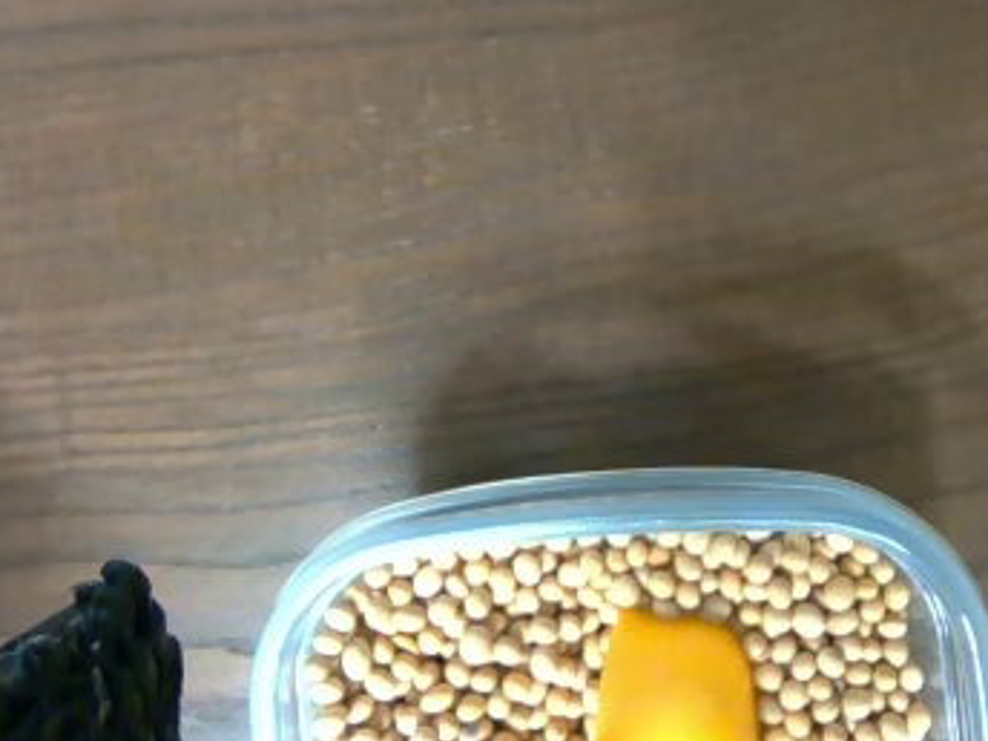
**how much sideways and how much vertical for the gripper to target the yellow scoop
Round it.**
0.02 m right, 0.09 m down

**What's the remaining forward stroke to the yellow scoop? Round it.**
approximately 0.06 m

